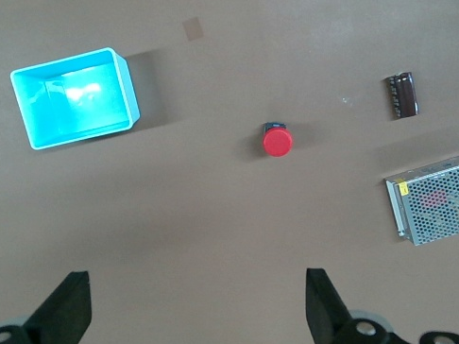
* **the red button vertical displacement from gripper boresight, wrist camera:** 33 mm up
* **the red button side relative to gripper (left/right):** right
